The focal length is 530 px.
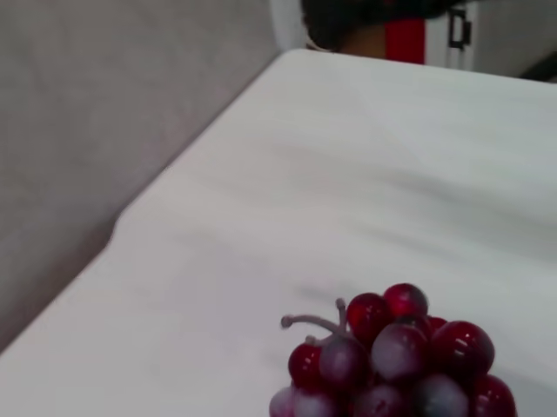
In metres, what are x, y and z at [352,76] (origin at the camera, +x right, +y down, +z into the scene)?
(0.112, -0.188, 0.741)

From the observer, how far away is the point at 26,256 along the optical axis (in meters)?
0.539

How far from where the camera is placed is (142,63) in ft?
1.934

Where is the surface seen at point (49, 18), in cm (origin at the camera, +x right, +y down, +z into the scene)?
(-20.4, -17.6, 48.9)

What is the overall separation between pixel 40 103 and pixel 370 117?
380 millimetres

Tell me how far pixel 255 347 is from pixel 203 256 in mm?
130

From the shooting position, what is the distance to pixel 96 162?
1.891 feet

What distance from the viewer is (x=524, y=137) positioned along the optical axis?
1.937 ft

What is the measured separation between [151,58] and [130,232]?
19.9 cm

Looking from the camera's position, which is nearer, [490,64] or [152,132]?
[152,132]

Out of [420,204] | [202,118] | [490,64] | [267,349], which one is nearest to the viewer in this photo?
[267,349]

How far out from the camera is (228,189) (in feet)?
2.077

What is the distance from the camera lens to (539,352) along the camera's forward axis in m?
0.426

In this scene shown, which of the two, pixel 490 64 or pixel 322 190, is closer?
pixel 322 190

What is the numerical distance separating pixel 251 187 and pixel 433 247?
0.730 feet

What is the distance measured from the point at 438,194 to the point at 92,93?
0.373m

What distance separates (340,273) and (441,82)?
1.058 ft

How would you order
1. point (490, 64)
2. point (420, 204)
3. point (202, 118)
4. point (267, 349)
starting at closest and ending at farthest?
point (267, 349) → point (420, 204) → point (202, 118) → point (490, 64)

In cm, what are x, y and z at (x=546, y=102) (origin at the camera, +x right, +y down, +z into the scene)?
(31.9, -12.7, 62.2)

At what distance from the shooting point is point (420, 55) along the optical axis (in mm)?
1128

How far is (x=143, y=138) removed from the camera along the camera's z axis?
24.43 inches

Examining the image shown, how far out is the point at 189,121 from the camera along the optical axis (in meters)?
0.674

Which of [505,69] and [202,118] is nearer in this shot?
[202,118]
